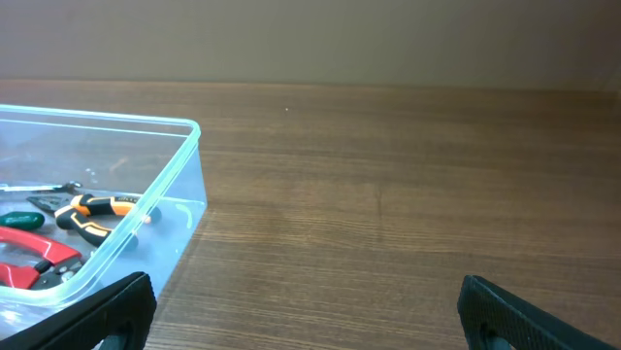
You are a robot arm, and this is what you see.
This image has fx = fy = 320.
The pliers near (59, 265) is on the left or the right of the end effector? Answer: Left.
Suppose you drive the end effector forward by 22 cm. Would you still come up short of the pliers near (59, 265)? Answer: No.
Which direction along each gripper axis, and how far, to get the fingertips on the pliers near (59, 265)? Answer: Left 21.1 cm, down 11.0 cm, forward 13.5 cm.
